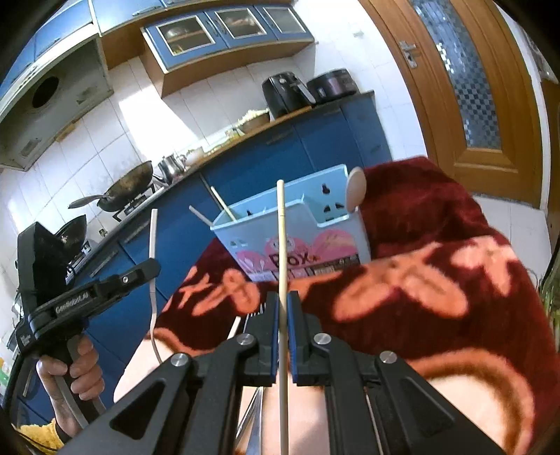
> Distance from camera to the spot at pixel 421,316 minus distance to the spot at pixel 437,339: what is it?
approximately 2.6 cm
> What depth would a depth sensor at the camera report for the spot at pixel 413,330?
approximately 14.8 cm
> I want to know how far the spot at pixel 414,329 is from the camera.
approximately 14.9 cm
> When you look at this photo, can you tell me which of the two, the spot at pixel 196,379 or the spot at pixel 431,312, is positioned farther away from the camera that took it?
the spot at pixel 431,312
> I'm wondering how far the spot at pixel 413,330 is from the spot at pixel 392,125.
approximately 149.8 cm
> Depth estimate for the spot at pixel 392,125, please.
approximately 116.9 cm
